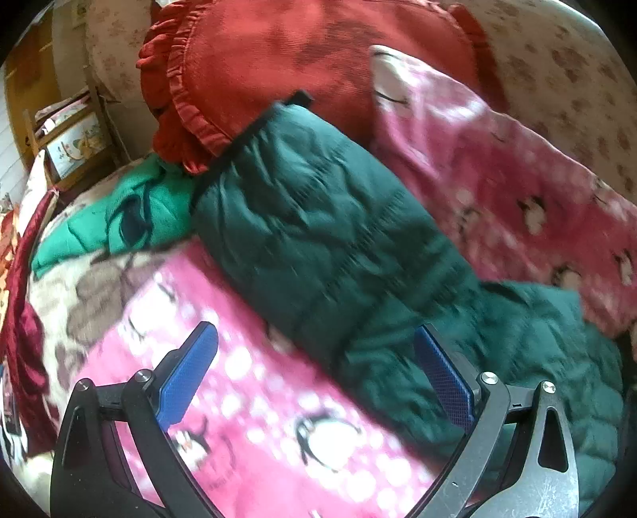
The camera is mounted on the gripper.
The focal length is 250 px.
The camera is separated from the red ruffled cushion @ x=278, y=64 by 15.2 centimetres.
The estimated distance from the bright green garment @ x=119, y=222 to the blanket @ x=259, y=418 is 21.1 centimetres.
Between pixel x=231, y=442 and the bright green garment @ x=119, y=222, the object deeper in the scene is the bright green garment @ x=119, y=222.
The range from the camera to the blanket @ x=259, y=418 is 16.2 centimetres.
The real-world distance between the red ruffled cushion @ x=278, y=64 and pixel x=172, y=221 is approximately 16.0 centimetres.
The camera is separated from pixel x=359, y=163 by 14.9 centimetres.
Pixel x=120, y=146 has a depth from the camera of 72.1 centimetres.
